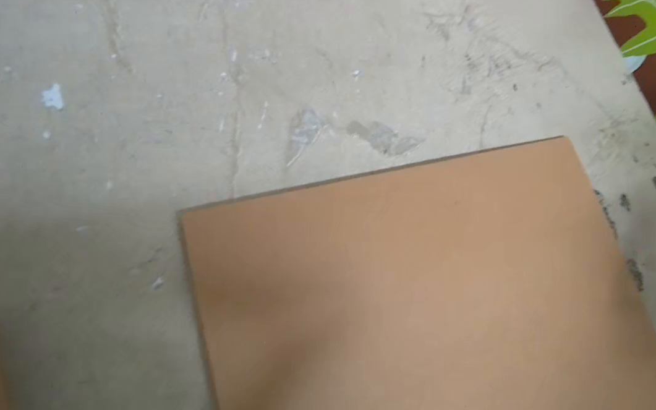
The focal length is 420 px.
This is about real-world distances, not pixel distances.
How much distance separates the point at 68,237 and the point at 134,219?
0.057ft

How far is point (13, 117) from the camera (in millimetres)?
138

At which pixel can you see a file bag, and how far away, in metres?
(420,300), 0.175 metres

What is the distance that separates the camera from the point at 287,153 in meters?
0.171

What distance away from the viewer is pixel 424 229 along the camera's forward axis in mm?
186

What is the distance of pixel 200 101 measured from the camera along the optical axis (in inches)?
6.37

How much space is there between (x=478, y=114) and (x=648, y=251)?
15.2cm

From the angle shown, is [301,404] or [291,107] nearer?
[301,404]

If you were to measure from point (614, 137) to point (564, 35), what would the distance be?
0.280ft

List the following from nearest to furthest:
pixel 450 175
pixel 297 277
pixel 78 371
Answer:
pixel 78 371 → pixel 297 277 → pixel 450 175

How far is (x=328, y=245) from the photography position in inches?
6.52

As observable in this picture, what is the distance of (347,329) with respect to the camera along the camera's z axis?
160 millimetres

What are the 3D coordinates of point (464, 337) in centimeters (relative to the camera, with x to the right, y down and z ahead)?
(5.9, 5.2, 17.9)

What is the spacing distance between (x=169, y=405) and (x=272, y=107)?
10.2 centimetres

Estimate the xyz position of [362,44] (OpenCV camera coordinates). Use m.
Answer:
(0.018, -0.077, 0.204)

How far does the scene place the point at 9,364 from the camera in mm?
124

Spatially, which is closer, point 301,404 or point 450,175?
point 301,404

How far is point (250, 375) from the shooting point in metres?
0.144
